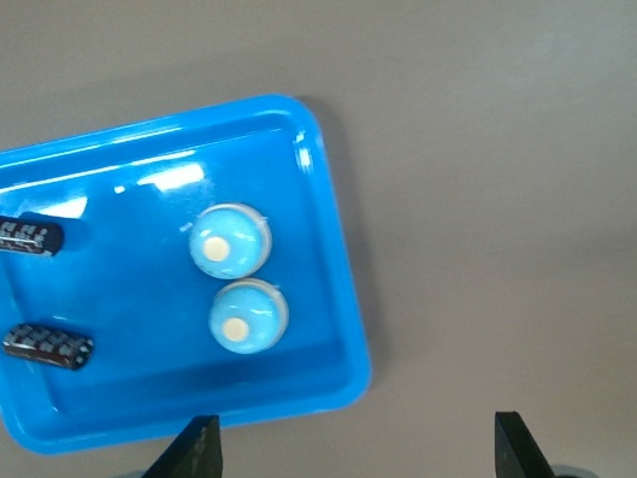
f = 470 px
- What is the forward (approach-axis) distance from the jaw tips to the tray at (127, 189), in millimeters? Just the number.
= 247
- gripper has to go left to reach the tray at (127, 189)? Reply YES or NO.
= YES.
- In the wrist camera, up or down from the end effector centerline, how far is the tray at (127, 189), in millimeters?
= 86 up
